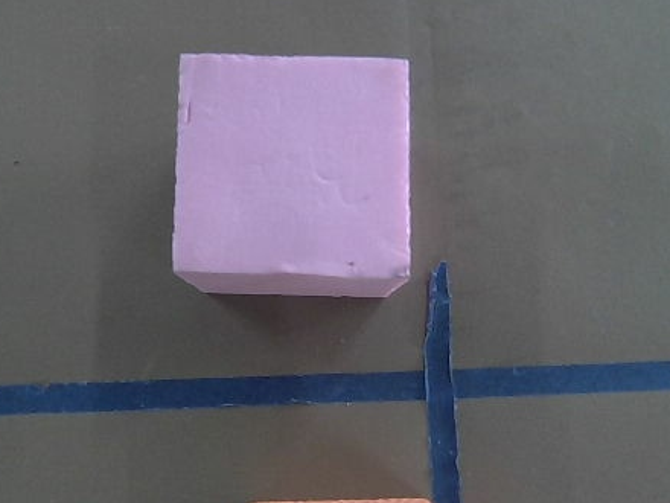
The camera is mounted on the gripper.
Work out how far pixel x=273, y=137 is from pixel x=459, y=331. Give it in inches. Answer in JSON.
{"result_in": 3.8}
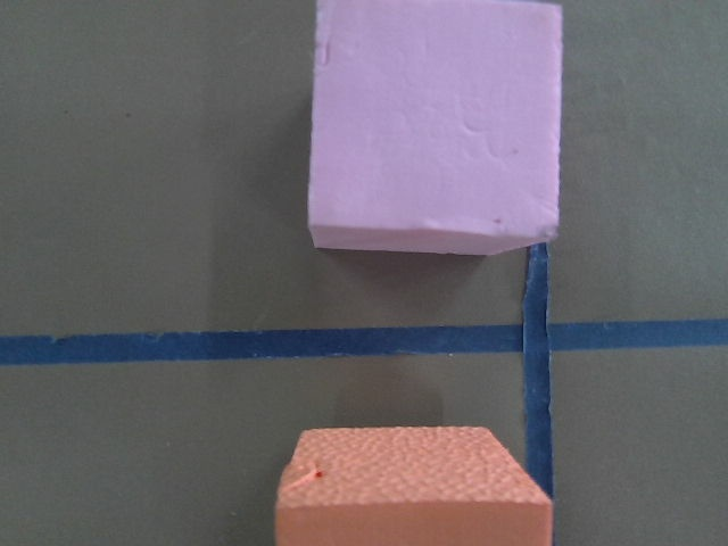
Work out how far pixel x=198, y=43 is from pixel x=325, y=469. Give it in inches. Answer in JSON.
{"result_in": 5.8}
